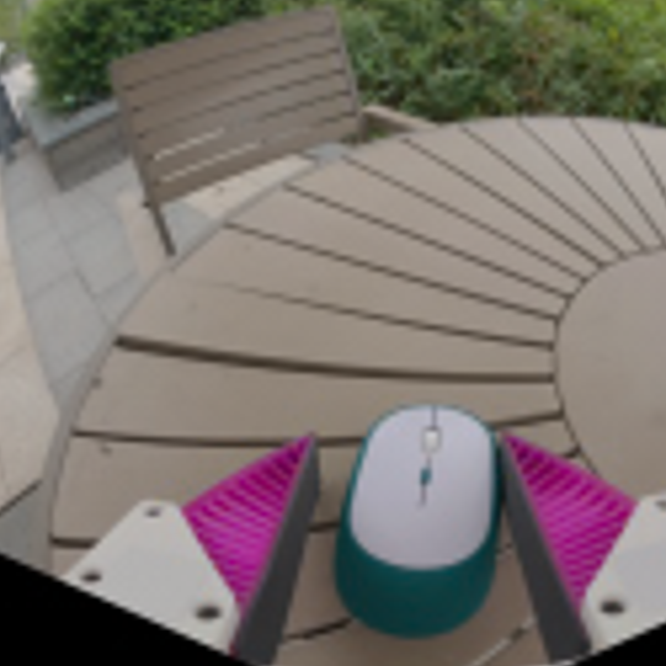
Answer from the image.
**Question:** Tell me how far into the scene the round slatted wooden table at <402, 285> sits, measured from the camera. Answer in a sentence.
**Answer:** In this image, the depth of the round slatted wooden table at <402, 285> is roughly 289 millimetres.

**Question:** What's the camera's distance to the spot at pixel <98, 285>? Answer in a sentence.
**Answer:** The range from the camera to the spot at pixel <98, 285> is 1638 millimetres.

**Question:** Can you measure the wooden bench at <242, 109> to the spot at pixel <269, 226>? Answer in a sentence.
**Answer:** The distance separating the wooden bench at <242, 109> and the spot at pixel <269, 226> is roughly 540 millimetres.

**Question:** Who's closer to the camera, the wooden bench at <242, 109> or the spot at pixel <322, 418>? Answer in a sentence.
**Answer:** In the comparison between the wooden bench at <242, 109> and the spot at pixel <322, 418>, the closer to the camera is the spot at pixel <322, 418>.

